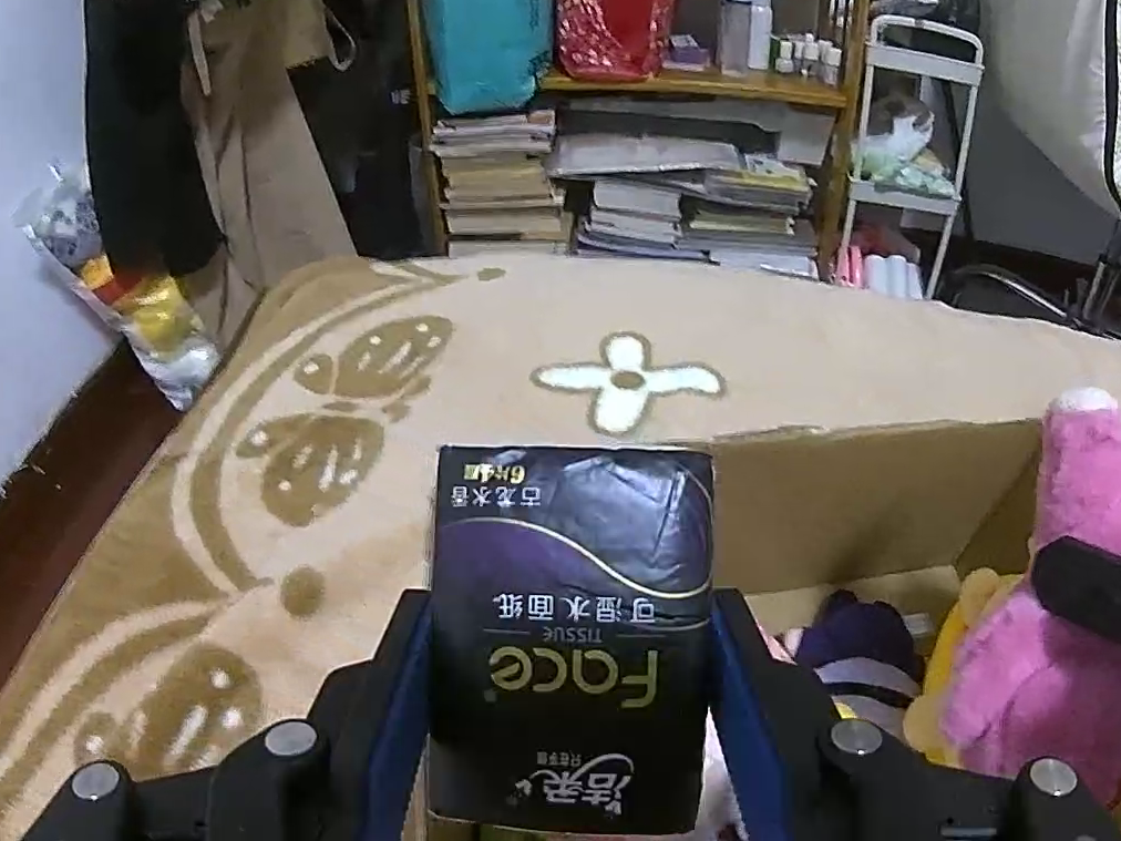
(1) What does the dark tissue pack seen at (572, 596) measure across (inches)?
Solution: About 1.7 inches.
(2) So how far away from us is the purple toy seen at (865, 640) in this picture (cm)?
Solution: Roughly 24.7 centimeters.
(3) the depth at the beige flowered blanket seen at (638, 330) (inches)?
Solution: It's about 18.4 inches away.
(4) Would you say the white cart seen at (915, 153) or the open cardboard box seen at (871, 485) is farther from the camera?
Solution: I'd go with the white cart.
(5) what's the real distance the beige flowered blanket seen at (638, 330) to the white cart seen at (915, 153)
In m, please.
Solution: I'd say 0.821 meters.
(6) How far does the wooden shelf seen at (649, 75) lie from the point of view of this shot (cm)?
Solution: The camera is 95.2 centimeters from the wooden shelf seen at (649, 75).
